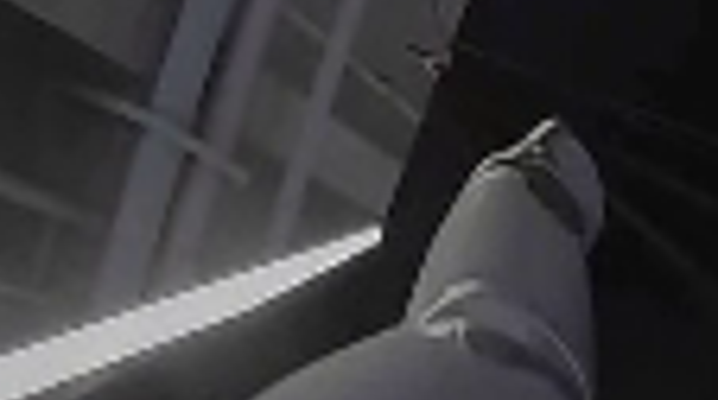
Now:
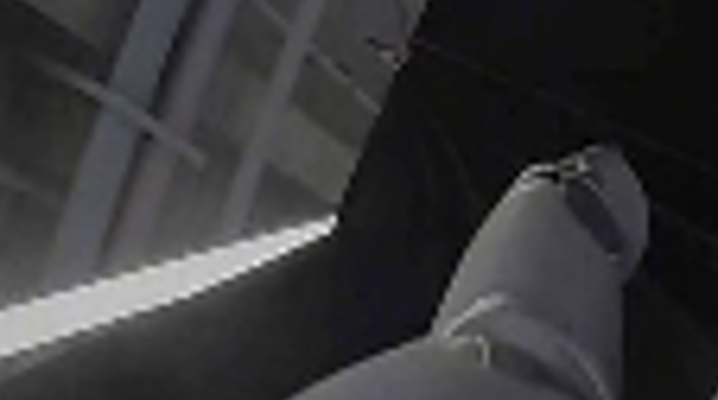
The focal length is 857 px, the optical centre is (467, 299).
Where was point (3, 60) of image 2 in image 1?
[43, 90]
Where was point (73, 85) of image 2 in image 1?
[113, 111]
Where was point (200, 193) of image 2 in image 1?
[244, 211]
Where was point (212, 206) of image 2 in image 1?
[258, 223]
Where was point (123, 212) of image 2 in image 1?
[169, 234]
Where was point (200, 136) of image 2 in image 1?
[242, 154]
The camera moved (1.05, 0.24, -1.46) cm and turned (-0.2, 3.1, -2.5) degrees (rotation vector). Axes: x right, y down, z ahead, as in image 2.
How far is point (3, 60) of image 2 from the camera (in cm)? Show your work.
Match in image 1: (43, 90)
Lens distortion: too large to triangulate
Estimated depth ≈ 227.6 cm
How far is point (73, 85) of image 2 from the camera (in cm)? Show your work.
Match in image 1: (113, 111)
Lens distortion: too large to triangulate
Estimated depth ≈ 244.7 cm
